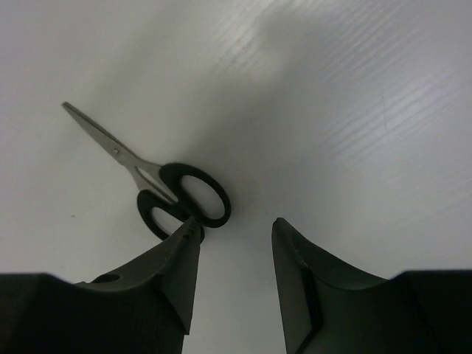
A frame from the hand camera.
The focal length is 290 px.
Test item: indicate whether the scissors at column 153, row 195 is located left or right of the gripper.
Pretty sure it's left.

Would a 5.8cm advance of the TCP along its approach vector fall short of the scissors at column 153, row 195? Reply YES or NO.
NO

